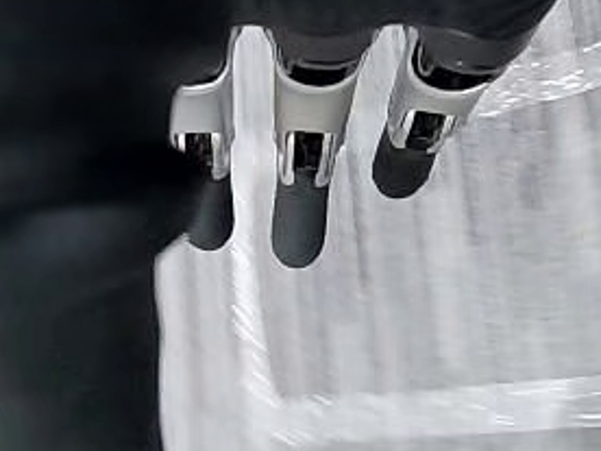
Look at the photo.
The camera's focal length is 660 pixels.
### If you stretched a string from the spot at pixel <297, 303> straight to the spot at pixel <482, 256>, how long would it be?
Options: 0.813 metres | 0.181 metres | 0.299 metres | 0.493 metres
0.181 metres

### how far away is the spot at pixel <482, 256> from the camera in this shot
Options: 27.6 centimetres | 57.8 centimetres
57.8 centimetres

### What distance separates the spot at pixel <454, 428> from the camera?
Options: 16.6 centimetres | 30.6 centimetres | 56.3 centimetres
56.3 centimetres

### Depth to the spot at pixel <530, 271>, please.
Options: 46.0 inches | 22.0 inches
22.0 inches

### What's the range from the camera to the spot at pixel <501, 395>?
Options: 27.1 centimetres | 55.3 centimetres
55.3 centimetres

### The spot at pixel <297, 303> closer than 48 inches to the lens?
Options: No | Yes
Yes

